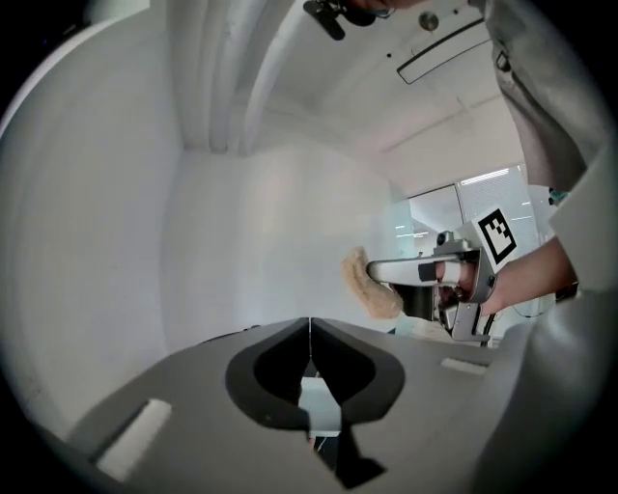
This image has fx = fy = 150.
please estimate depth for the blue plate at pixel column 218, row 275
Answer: No blue plate in view.
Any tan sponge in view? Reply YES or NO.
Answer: YES.
